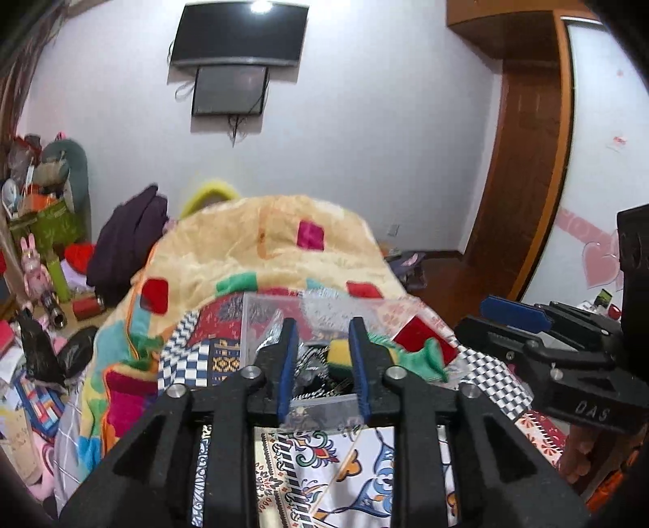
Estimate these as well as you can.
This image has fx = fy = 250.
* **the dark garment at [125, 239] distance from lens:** 55.8 centimetres
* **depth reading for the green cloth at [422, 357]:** 23.4 centimetres
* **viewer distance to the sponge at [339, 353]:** 22.8 centimetres
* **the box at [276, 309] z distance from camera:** 32.3 centimetres
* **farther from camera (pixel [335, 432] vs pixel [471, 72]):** pixel [471, 72]
